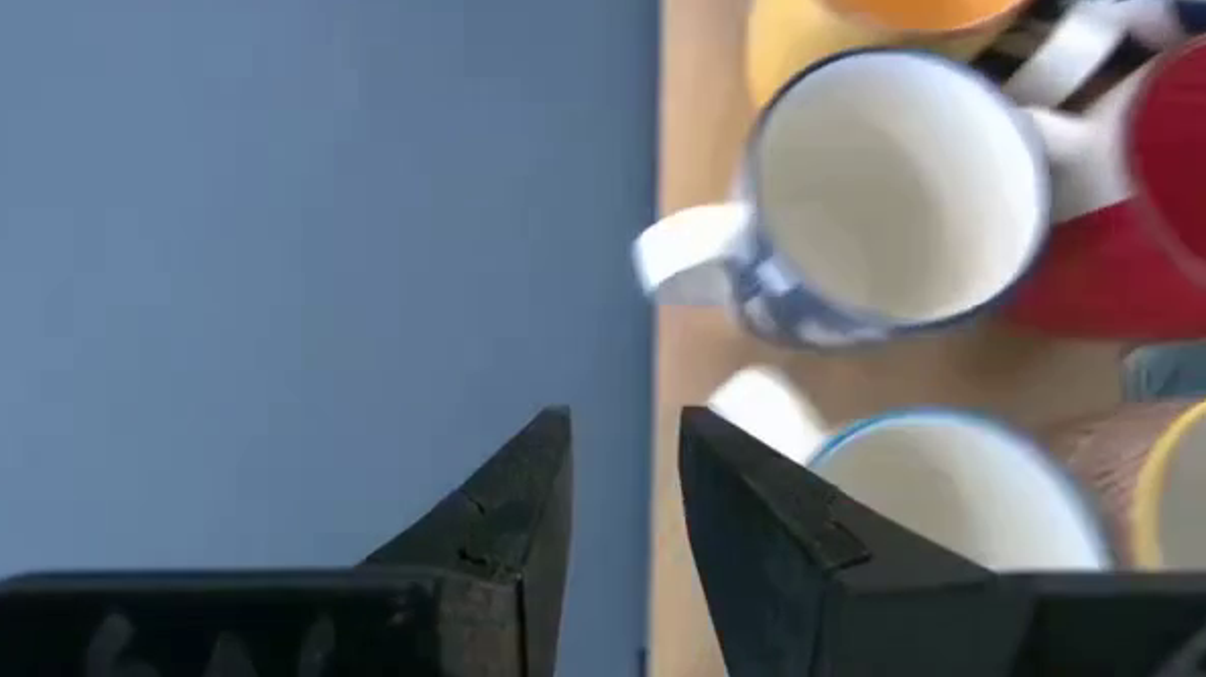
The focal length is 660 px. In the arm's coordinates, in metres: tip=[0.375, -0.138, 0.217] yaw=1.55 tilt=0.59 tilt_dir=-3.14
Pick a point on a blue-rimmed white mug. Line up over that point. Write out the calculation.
Blue-rimmed white mug: pixel (952, 474)
Going straight down, the gripper lands at: (596, 464)
Offset right in the image ~ 0.098 m
Offset up in the image ~ -0.006 m
Image right, in the arm's axes = (cos(yaw), sin(yaw)) = (cos(1.55), sin(1.55)) = (0.021, 1.000)
Image up, in the arm's axes = (-sin(yaw), cos(yaw)) = (-1.000, 0.021)
Move = offset right * image right + offset up * image up = 0.098 * (0.021, 1.000) + (-0.006) * (-1.000, 0.021) = (0.008, 0.098) m
New position = tip + move = (0.375, -0.138) + (0.008, 0.098) = (0.383, -0.040) m
Distance to move = sqrt(0.008**2 + 0.098**2) = 0.098 m
Lined up before moving (within 0.02 m)? 0.098 >= 0.02, so no
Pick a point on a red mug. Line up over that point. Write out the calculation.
Red mug: pixel (1119, 281)
Going straight down, the gripper lands at: (596, 464)
Offset right in the image ~ 0.155 m
Offset up in the image ~ 0.050 m
Image right, in the arm's axes = (cos(yaw), sin(yaw)) = (cos(1.55), sin(1.55)) = (0.021, 1.000)
Image up, in the arm's axes = (-sin(yaw), cos(yaw)) = (-1.000, 0.021)
Move = offset right * image right + offset up * image up = 0.155 * (0.021, 1.000) + 0.050 * (-1.000, 0.021) = (-0.047, 0.156) m
New position = tip + move = (0.375, -0.138) + (-0.047, 0.156) = (0.328, 0.018) m
Distance to move = sqrt((-0.047)**2 + 0.156**2) = 0.163 m
Lined up before moving (within 0.02 m)? 0.163 >= 0.02, so no
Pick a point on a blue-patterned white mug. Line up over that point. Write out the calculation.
Blue-patterned white mug: pixel (920, 133)
Going straight down, the gripper lands at: (596, 464)
Offset right in the image ~ 0.105 m
Offset up in the image ~ 0.103 m
Image right, in the arm's axes = (cos(yaw), sin(yaw)) = (cos(1.55), sin(1.55)) = (0.021, 1.000)
Image up, in the arm's axes = (-sin(yaw), cos(yaw)) = (-1.000, 0.021)
Move = offset right * image right + offset up * image up = 0.105 * (0.021, 1.000) + 0.103 * (-1.000, 0.021) = (-0.101, 0.107) m
New position = tip + move = (0.375, -0.138) + (-0.101, 0.107) = (0.274, -0.031) m
Distance to move = sqrt((-0.101)**2 + 0.107**2) = 0.147 m
Lined up before moving (within 0.02 m)? 0.147 >= 0.02, so no
